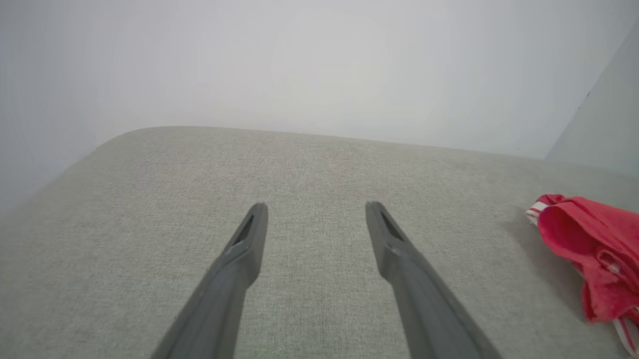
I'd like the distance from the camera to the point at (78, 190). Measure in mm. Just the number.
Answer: 278
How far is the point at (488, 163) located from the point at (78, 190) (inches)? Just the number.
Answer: 23
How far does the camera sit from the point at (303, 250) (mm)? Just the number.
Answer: 219
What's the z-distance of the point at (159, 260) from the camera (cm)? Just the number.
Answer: 20
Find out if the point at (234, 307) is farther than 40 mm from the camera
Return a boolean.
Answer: true
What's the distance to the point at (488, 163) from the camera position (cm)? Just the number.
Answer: 40
